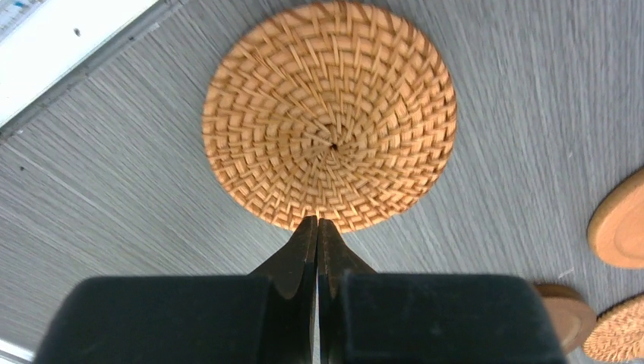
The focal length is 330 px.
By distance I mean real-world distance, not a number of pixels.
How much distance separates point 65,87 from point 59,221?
72 millimetres

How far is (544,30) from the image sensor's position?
0.406 feet

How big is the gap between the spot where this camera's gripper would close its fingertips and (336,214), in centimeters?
1.7

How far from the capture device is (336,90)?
125 mm

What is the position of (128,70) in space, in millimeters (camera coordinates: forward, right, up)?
(123, -73, 42)

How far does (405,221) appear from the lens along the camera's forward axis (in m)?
0.177

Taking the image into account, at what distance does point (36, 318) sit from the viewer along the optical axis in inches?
8.10

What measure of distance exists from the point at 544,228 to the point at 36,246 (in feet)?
0.918

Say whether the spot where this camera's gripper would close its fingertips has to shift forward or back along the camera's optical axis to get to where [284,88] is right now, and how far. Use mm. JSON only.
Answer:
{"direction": "back", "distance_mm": 24}

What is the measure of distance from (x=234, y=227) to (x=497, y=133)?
5.38 inches

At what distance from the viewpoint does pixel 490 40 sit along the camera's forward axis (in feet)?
0.409

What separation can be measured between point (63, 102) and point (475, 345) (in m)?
0.159

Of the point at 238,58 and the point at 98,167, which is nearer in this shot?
the point at 238,58

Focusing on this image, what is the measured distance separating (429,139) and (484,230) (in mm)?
77

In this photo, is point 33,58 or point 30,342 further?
point 30,342

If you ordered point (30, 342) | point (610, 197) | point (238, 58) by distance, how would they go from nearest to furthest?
point (238, 58)
point (610, 197)
point (30, 342)

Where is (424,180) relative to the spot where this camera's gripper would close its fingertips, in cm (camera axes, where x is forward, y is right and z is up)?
(0.4, 5.1, 2.0)

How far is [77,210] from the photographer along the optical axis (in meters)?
0.159

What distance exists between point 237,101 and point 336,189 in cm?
5.9

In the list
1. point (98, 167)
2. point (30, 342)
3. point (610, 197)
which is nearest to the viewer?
point (98, 167)

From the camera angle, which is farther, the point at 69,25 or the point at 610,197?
the point at 610,197

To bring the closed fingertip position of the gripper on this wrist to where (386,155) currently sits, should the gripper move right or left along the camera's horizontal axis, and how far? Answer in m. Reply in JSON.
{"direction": "right", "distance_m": 0.032}

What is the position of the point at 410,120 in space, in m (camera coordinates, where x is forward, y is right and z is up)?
(0.135, 0.036, 0.026)

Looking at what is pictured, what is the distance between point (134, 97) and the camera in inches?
5.06

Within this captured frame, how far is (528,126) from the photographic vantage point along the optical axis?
0.147m

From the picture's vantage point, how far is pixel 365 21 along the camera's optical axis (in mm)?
112

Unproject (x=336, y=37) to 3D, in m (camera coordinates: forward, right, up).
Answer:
(0.115, 0.005, 0.051)
